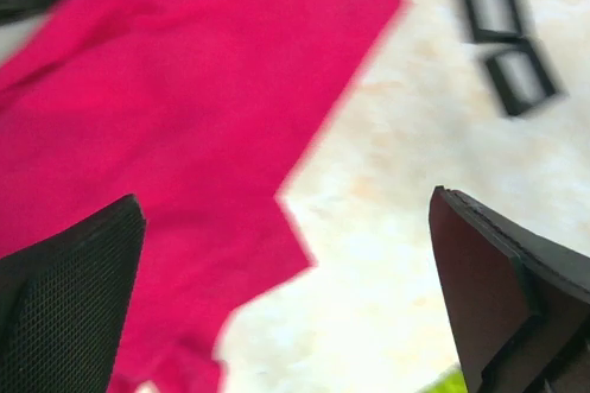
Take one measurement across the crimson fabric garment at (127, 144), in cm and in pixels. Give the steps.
True span ≈ 24.5 cm
Edge pixels: (26, 47), (273, 285)
Apparent span = √((273 - 26)² + (285 - 47)²) = 343 px
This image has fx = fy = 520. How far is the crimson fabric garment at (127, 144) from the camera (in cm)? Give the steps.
Distance from the camera = focal length × true span / apparent span = 520 × 24.5 / 343 = 37.1 cm
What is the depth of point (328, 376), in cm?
40.1
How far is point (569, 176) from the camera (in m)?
0.540
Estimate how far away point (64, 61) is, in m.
0.349
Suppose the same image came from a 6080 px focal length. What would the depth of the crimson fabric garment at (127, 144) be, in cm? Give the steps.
Distance from the camera = focal length × true span / apparent span = 6080 × 24.5 / 343 = 434.3 cm
